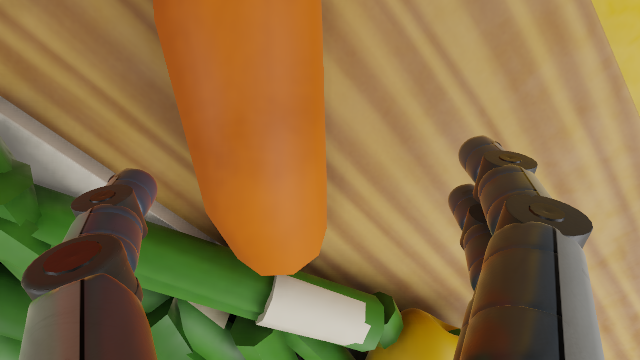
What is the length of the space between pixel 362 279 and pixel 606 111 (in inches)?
11.79

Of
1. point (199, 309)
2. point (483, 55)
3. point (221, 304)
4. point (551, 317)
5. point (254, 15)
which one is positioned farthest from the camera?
point (199, 309)

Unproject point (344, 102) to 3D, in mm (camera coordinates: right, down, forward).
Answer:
(22, -69, 260)

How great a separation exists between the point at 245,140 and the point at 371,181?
0.570ft

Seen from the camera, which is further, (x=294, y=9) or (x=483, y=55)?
(x=483, y=55)

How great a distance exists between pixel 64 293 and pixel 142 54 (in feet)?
0.764

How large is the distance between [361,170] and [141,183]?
20.9cm

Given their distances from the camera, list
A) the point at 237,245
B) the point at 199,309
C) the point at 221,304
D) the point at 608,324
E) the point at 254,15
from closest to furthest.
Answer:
the point at 254,15
the point at 237,245
the point at 221,304
the point at 199,309
the point at 608,324

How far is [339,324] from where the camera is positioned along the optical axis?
0.300 meters

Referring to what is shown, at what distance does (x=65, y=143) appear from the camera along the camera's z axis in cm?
26.6

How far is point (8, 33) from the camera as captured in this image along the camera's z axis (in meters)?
0.227

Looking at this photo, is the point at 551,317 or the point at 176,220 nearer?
the point at 551,317

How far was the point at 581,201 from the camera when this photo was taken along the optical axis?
31.8cm

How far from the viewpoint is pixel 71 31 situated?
22.8 cm

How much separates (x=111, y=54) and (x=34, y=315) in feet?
0.802

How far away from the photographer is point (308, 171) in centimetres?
17.8

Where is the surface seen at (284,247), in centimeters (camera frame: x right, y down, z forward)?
(-2.5, 4.7, 20.5)

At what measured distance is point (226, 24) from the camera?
0.128m

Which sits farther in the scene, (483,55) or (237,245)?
(483,55)

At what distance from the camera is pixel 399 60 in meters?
0.244

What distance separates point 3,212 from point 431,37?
36.7 cm

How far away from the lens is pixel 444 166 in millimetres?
293

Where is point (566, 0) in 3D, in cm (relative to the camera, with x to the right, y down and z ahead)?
(19.2, -14.0, 22.7)
